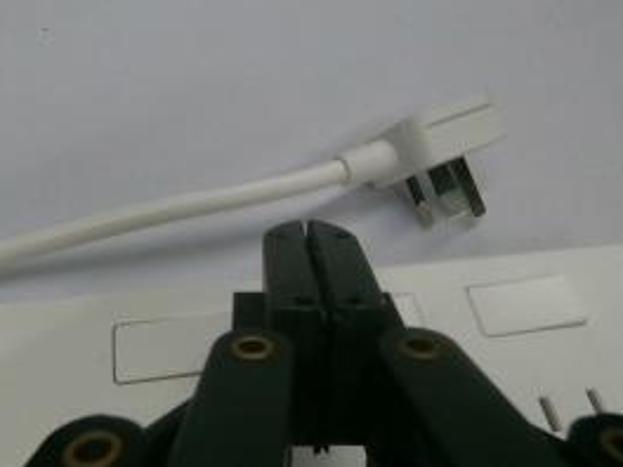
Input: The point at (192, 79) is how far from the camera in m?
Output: around 0.196 metres
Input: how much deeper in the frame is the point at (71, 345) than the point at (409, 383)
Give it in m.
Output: around 0.042 metres
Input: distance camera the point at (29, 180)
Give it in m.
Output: around 0.158 metres
